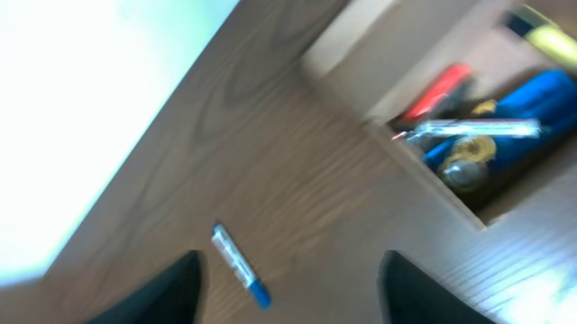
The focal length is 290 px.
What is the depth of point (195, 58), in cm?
49.3
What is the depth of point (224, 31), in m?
0.470
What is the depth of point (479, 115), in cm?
31.4
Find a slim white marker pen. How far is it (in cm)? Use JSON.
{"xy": [240, 265], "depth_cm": 43.2}
